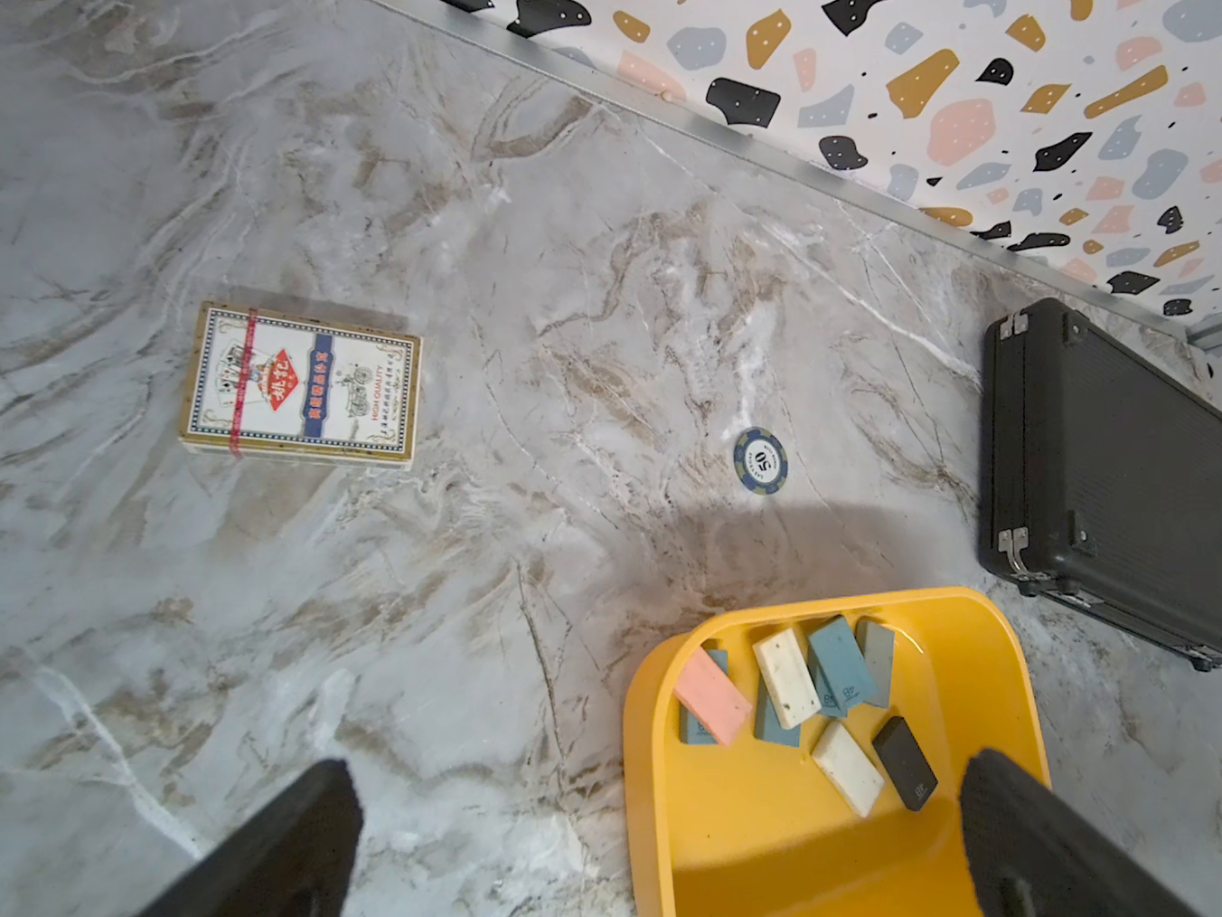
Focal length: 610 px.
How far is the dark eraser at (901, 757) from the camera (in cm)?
34.7
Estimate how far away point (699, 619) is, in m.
0.345
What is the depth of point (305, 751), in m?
0.252
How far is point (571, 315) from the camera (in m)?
0.354
